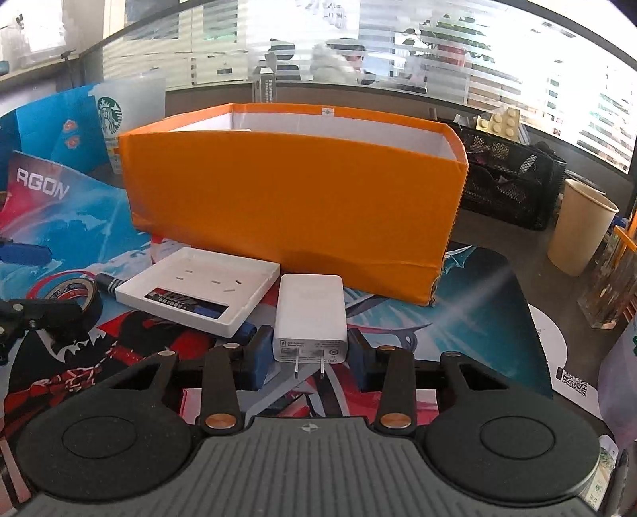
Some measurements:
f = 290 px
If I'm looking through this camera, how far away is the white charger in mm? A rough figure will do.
145
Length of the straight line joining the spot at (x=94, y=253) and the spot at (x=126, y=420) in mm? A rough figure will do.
258
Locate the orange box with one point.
(x=295, y=207)
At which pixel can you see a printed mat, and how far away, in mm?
(x=458, y=318), 185 millimeters
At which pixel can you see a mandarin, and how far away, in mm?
Not visible.
